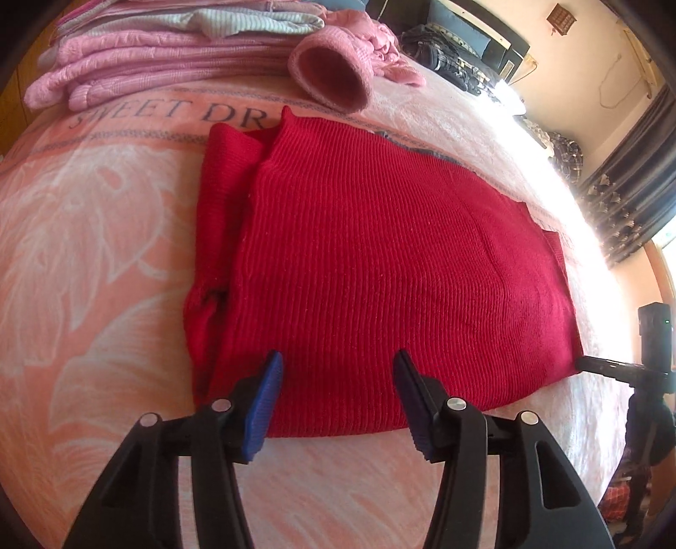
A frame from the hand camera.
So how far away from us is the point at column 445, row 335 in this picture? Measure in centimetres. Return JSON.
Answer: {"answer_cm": 15.6}
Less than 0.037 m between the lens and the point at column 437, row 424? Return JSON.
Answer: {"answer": false}
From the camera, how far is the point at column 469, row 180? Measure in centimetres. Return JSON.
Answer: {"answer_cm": 27.5}
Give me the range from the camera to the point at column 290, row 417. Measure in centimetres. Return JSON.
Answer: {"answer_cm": 11.2}
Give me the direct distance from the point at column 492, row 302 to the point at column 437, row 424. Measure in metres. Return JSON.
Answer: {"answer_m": 0.144}
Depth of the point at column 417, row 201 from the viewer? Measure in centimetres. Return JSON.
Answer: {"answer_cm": 20.6}
